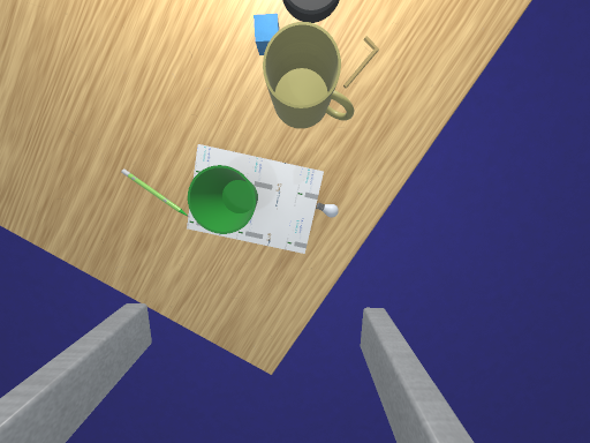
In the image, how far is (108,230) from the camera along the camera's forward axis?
0.387 meters

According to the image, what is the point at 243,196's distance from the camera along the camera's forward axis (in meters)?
0.341

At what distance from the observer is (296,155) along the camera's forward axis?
358 mm

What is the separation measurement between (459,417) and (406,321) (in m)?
0.852

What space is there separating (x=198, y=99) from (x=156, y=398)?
208.8 cm

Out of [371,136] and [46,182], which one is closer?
[371,136]

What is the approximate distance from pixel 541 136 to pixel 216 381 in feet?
8.287

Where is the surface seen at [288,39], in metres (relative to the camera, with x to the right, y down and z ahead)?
(-0.008, -0.219, 0.263)

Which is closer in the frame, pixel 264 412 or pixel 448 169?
pixel 448 169

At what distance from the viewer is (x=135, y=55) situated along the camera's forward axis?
33.9cm

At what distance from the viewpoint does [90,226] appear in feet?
1.268

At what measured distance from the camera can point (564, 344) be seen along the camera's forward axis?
1424 millimetres

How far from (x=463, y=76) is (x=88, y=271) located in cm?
71.6

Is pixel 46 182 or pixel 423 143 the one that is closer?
pixel 423 143

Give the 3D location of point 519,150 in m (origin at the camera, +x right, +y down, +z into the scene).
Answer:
(1.269, -0.401, 1.232)

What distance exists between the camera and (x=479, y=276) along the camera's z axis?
136.0cm

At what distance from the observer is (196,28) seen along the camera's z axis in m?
0.331
